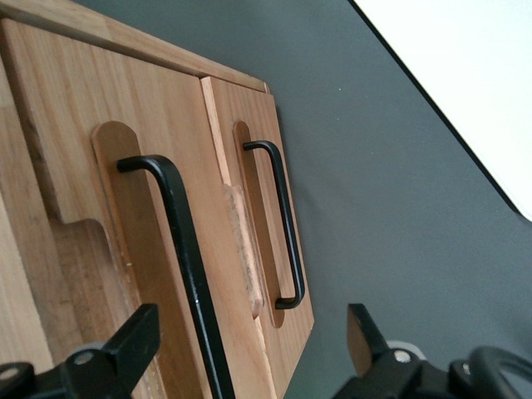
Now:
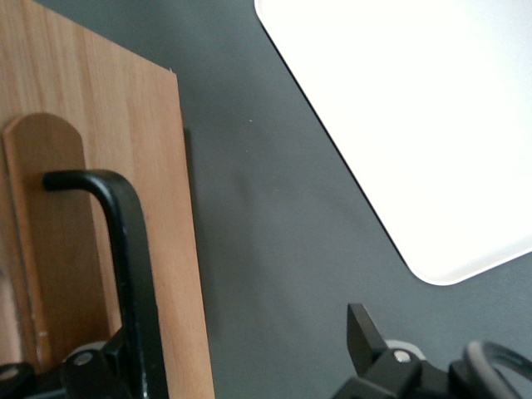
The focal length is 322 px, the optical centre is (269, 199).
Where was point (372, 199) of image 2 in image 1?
[473, 150]
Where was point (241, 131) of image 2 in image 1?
[331, 101]
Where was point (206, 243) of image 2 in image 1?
[303, 212]
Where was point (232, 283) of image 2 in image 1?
[332, 246]
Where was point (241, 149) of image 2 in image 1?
[332, 117]
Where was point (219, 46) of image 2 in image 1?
[302, 21]
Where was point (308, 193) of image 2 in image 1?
[404, 152]
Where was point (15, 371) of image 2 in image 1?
on the gripper
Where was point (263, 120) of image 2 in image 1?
[352, 87]
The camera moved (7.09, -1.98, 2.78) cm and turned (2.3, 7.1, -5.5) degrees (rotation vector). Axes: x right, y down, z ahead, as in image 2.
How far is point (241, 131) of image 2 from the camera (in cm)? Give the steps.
Same point in image 1: (331, 101)
Lens distortion: small
Corrected for the turn = (331, 101) rotated by (-2.3, -7.1, 5.5) degrees = (298, 121)
Disparity in x = 298 - 241 = 57 px
Pixels from centre = 298 - 269 = 29 px
Depth = (focal length × move right - pixels from centre × move ahead) / disparity = (322 × 7.09 - 29 × 2.78) / 57 = (2282.98 - 80.62) / 57 = 2202.36 / 57 = 38.6 cm
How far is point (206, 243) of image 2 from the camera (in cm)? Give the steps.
Same point in image 1: (303, 212)
Lens distortion: small
Corrected for the turn = (303, 212) rotated by (-2.3, -7.1, 5.5) degrees = (261, 226)
Disparity in x = 261 - 206 = 55 px
Pixels from centre = 261 - 269 = -8 px
Depth = (focal length × move right - pixels from centre × move ahead) / disparity = (322 × 7.09 - (-8) × 2.78) / 55 = (2282.98 - (-22.24)) / 55 = 2305.22 / 55 = 41.9 cm
